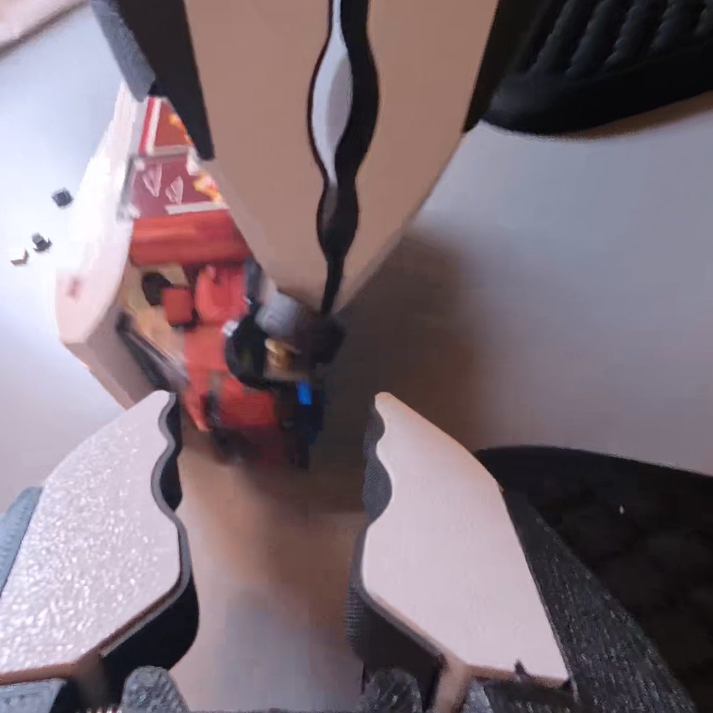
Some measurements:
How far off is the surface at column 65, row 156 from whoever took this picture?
About 29.8 centimetres from the camera.

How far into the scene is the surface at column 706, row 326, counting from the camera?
Estimated at 21.2 centimetres.

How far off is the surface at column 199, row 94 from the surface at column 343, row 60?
Just about 27.0 centimetres.

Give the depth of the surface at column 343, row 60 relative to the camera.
Looks like 33.5 centimetres.

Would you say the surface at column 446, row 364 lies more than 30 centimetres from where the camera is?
No

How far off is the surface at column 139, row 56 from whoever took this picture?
The surface at column 139, row 56 sits about 10.4 centimetres away.

